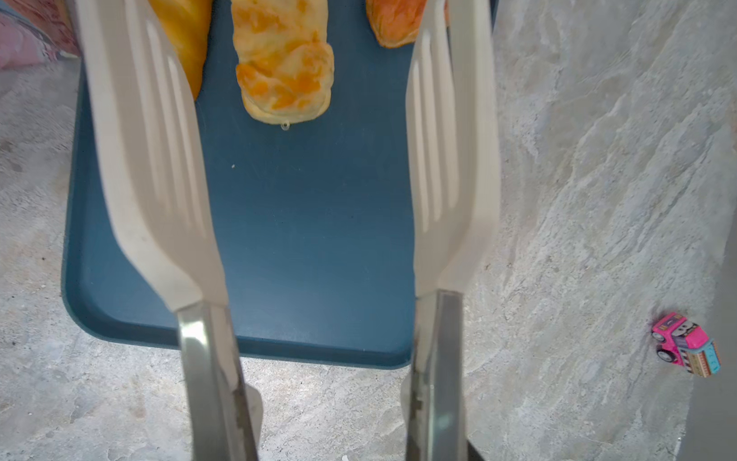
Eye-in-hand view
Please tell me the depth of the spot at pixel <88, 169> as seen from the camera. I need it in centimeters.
18.1
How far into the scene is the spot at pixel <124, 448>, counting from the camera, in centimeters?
19.5
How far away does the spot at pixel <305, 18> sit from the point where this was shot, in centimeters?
18.0
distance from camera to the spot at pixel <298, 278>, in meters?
0.228
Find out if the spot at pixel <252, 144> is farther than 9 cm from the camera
yes
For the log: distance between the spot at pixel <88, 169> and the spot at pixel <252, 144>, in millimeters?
107
